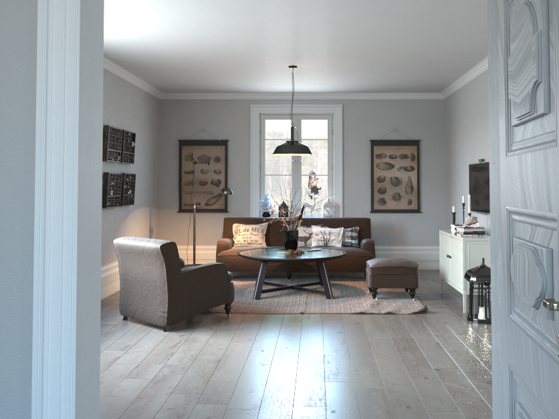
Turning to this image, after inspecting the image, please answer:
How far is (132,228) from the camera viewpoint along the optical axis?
804 cm

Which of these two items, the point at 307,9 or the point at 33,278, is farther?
the point at 307,9

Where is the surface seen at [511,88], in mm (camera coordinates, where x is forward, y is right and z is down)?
(1751, 695, -362)

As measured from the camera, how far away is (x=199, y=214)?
9.33 meters

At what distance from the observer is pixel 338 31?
17.8 ft

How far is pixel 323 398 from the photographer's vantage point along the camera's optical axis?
365 centimetres

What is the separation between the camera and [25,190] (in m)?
2.06

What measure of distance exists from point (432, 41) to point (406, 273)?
250 cm

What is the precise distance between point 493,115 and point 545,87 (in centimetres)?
64

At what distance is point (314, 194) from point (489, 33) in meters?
7.13

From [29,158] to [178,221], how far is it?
24.1 ft

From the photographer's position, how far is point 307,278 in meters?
8.19

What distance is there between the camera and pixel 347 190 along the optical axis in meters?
9.17

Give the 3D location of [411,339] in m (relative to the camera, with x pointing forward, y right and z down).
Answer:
(4.98, 1.12, 1.10)

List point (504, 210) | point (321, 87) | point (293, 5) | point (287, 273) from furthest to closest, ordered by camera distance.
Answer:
point (321, 87)
point (287, 273)
point (293, 5)
point (504, 210)

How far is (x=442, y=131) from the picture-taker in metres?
9.05

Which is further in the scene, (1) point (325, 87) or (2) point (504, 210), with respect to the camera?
(1) point (325, 87)

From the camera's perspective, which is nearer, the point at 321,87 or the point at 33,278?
the point at 33,278

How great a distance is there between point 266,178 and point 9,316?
7.31 meters

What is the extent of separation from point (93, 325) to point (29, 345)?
0.23m

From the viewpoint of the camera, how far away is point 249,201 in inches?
365

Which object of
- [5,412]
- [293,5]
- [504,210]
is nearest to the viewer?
[504,210]

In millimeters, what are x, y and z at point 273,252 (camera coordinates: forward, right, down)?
(7192, -75, 518)
